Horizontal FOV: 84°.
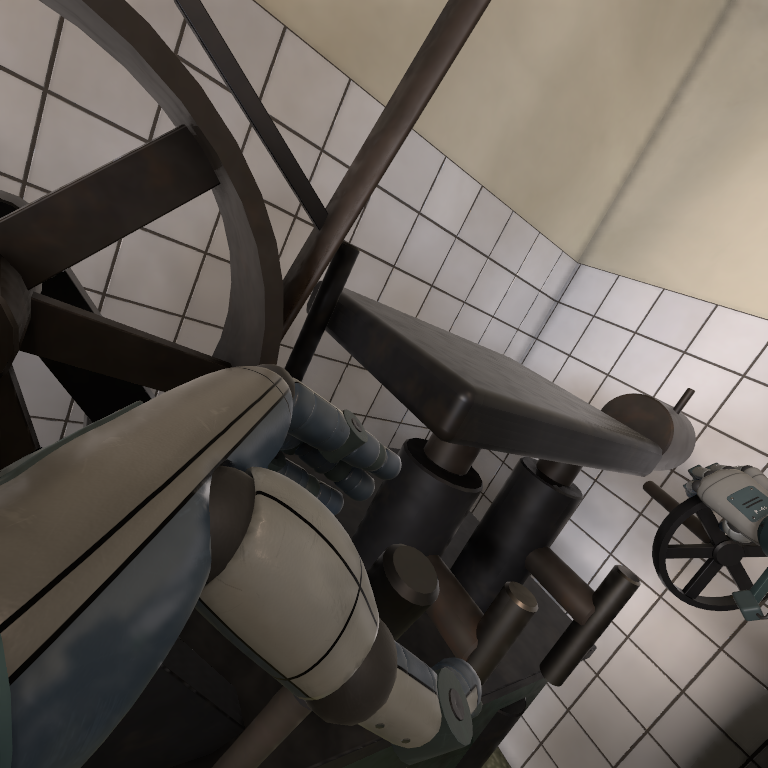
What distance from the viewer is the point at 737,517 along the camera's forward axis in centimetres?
51.1

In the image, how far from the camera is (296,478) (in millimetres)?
183

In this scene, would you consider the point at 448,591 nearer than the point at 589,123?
Yes

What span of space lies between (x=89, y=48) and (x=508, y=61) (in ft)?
2.931

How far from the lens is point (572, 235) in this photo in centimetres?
143.7

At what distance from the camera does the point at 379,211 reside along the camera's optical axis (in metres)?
1.048

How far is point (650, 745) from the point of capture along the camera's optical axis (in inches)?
42.49

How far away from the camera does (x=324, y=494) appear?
194 millimetres

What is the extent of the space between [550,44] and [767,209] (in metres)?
0.720

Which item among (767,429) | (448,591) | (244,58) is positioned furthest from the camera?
(767,429)

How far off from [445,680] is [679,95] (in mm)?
1856

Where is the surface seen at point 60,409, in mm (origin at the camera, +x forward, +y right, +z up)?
(900, -689, -54)

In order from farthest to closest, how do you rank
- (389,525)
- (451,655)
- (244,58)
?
(244,58), (451,655), (389,525)

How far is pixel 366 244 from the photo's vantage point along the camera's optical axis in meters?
1.072

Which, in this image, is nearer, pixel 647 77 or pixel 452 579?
pixel 452 579

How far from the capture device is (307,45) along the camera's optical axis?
0.817 meters

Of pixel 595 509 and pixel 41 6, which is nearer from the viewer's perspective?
pixel 41 6

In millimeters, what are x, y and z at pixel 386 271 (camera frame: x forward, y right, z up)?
(1137, 7, 302)

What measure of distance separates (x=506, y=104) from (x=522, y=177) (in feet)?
0.655

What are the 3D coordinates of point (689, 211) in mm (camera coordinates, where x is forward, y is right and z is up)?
(1269, 916, 517)

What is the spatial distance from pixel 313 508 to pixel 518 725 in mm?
1694

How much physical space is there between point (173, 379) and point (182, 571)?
1.459 feet

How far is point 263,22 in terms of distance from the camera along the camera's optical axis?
0.768 metres
